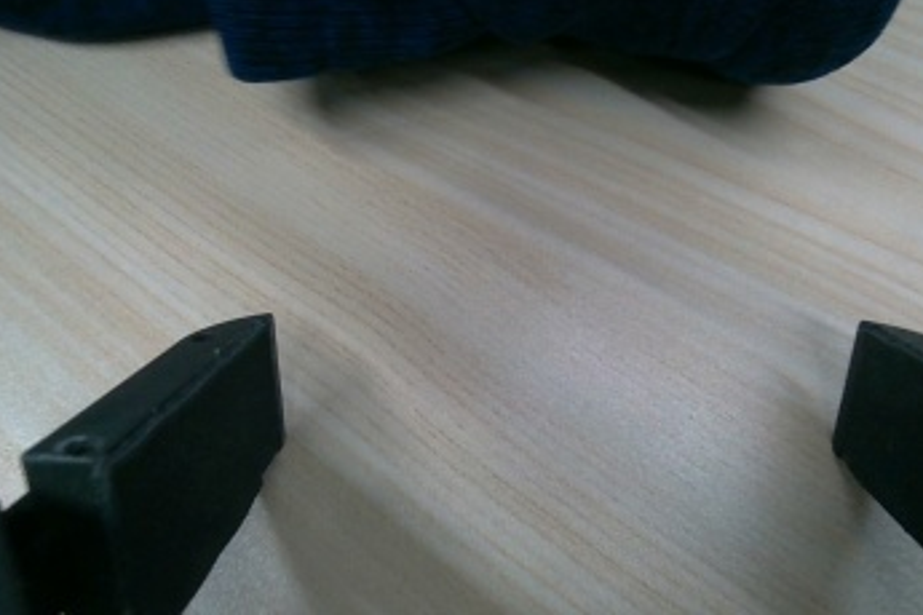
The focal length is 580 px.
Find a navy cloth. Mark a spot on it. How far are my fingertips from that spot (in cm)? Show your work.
Where the fingertips would meet: at (545, 327), depth ≈ 11.2 cm
Navy cloth: at (769, 28), depth ≈ 11.2 cm
Forward = object depth - fingertip depth = 11.2 - 11.2 = 0.0 cm
Right of the fingertips ≈ 4.4 cm
Down from the fingertips ≈ -5.8 cm
Distance = √(forward² + right² + down²) = √(0.0² + 4.4² + (-5.8)²) = 7.3 cm
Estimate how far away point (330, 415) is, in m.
0.101
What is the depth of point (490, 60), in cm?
14.0
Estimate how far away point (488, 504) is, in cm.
9.4
